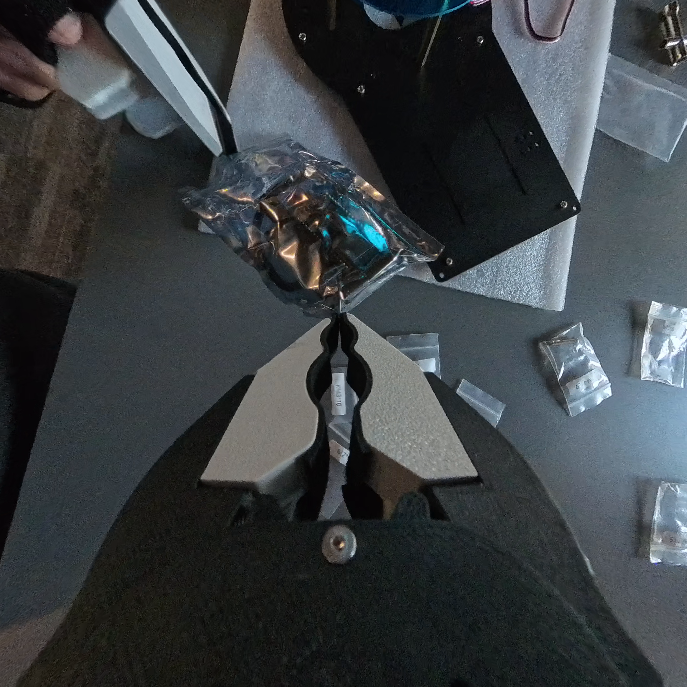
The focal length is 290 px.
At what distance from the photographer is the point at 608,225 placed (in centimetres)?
23.3

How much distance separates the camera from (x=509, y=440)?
0.220 m

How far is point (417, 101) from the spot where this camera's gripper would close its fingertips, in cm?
18.7

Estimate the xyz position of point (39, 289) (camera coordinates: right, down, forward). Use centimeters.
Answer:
(-23.9, -4.3, 22.7)

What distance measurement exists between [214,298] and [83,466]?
0.143 m

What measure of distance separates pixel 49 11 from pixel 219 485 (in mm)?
220

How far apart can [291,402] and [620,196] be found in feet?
1.035

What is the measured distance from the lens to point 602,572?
8.70 inches

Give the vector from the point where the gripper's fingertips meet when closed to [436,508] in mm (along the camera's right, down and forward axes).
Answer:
(21, 47, -94)

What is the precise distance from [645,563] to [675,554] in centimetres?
2.3

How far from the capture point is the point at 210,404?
20.4 cm

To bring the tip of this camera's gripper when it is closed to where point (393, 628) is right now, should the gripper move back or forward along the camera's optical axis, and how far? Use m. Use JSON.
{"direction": "back", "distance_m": 0.112}

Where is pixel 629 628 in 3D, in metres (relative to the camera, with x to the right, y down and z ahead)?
(0.219, 0.218, 0.221)

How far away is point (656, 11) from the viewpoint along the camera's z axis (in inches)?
9.60

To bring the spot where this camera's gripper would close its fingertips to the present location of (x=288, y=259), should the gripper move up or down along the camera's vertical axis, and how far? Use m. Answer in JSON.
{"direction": "up", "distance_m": 0.030}

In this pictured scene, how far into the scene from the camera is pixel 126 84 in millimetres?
151

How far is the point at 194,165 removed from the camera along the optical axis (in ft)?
0.687

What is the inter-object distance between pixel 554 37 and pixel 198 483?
37.4 centimetres

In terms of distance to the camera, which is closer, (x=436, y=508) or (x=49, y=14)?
(x=436, y=508)

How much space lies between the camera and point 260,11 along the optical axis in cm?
21.5

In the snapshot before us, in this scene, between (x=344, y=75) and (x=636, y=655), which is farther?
(x=344, y=75)

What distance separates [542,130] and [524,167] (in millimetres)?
34

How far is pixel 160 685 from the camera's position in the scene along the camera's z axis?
0.037m

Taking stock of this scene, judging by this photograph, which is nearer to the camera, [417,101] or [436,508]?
[436,508]

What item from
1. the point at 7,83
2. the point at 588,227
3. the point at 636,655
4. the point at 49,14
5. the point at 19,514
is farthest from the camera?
the point at 588,227

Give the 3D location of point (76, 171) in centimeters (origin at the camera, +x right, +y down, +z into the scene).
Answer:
(-112.5, -72.6, 121.4)

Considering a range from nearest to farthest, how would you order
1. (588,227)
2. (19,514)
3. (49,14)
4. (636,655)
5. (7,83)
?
(636,655)
(49,14)
(7,83)
(19,514)
(588,227)
